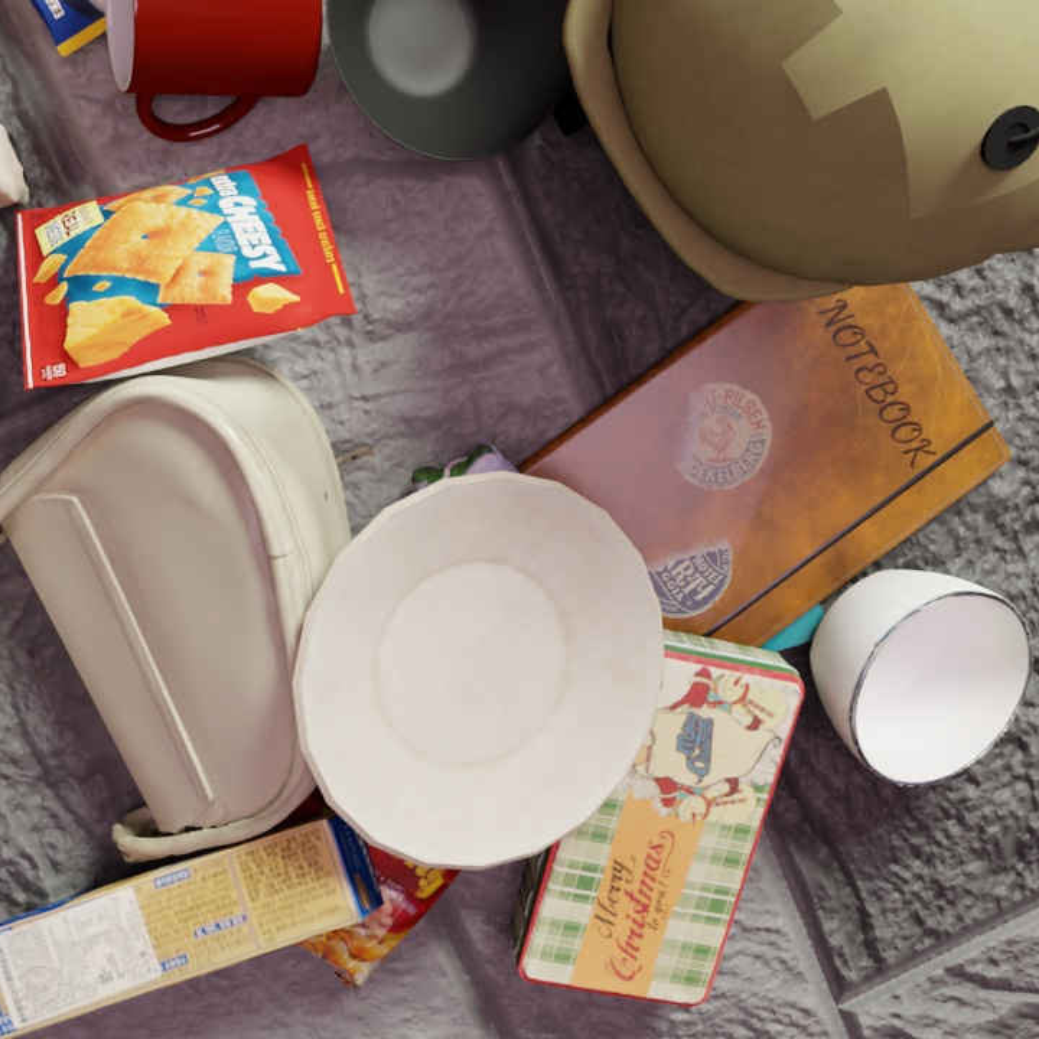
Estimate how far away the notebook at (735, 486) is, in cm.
72.2
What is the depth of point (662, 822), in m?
0.69
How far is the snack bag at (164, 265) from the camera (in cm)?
61.1
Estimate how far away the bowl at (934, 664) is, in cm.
71.7
